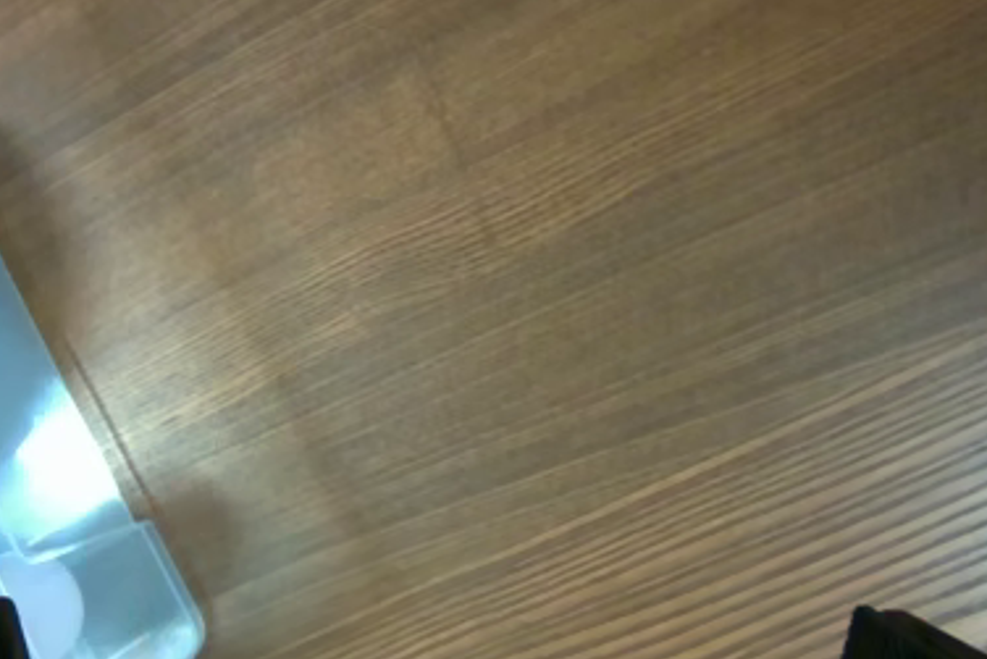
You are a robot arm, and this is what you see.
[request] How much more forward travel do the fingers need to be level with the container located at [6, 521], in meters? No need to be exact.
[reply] About 0.19 meters along the axis.
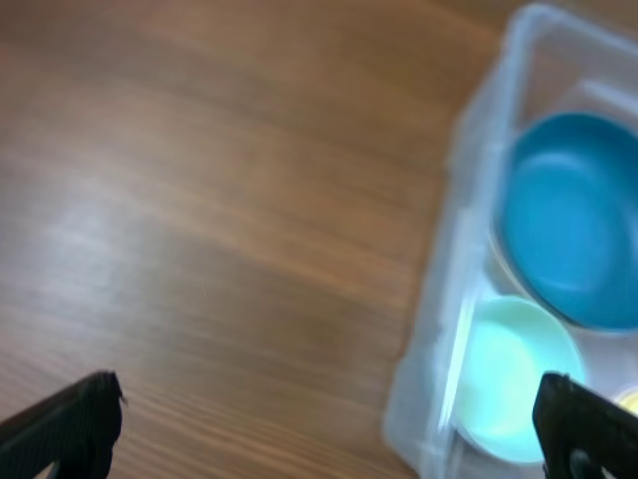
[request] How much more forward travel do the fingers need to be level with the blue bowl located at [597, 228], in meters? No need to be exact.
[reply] About 0.32 meters along the axis.
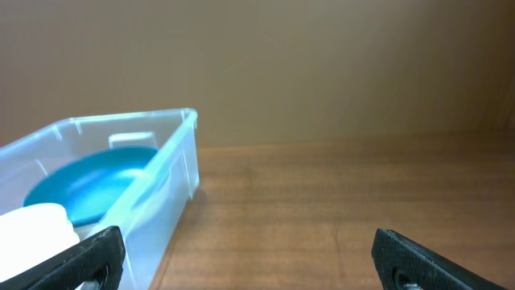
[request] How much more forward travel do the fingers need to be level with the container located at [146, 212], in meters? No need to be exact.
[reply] About 0.15 meters along the axis.
